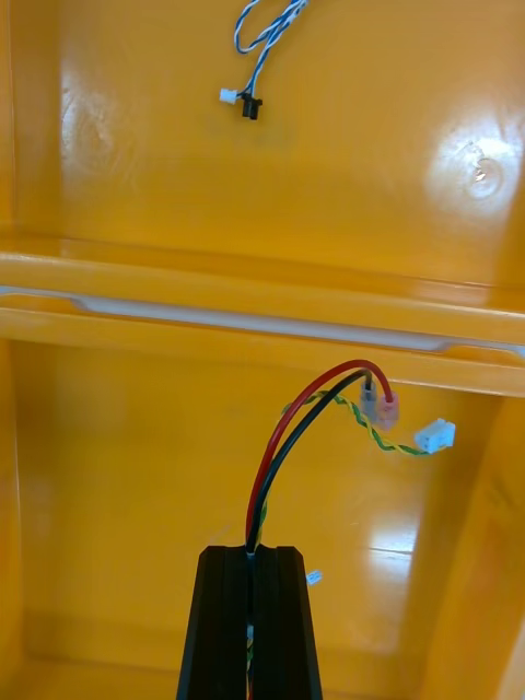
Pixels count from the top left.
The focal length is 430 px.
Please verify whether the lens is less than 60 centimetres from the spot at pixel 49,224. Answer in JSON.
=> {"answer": true}
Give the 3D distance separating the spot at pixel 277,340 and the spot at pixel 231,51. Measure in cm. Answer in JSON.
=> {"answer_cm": 15.1}
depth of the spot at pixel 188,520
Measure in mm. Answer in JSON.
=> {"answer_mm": 291}
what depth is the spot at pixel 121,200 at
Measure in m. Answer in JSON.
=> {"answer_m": 0.238}
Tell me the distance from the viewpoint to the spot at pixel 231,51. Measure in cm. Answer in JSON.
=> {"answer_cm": 21.6}
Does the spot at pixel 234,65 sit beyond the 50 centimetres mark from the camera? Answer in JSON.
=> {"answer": false}
